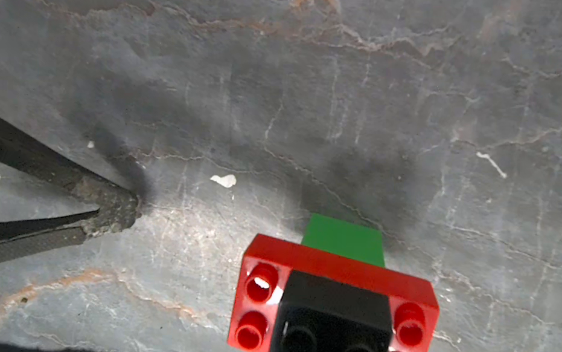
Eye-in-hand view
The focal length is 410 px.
Tell me how far into the scene the spot at pixel <541, 297> sits, measured from the camera. (in inches) Just the number.

6.7

Estimate depth: the spot at pixel <556, 21>. (in inches) Just the number.

5.9

Tell me how far it is between the spot at pixel <519, 53> and the spot at pixel <101, 198>. (in inches) Just the number.

7.0

I want to know how far the spot at pixel <521, 184> is from the camera. (in inches) Just the number.

6.4

Report the depth value at the spot at pixel <480, 191>. (in inches) Just the number.

6.6

Give me the depth of the spot at pixel <519, 53>. (in inches) Just the number.

6.1

Find the depth of the spot at pixel <101, 198>. (in inches) Just the number.

7.0

